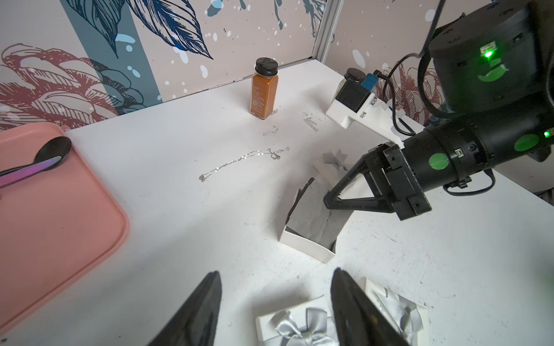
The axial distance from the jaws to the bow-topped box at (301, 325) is 4.3 cm.
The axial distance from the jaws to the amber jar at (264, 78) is 34.0 cm.
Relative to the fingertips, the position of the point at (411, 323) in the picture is lower.
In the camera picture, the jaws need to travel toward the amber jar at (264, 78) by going up.
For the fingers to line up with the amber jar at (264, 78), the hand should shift 2.1 cm to the left.
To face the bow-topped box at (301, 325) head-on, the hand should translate 2.5 cm to the right and 12.5 cm down.
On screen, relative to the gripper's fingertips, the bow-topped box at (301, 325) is lower.
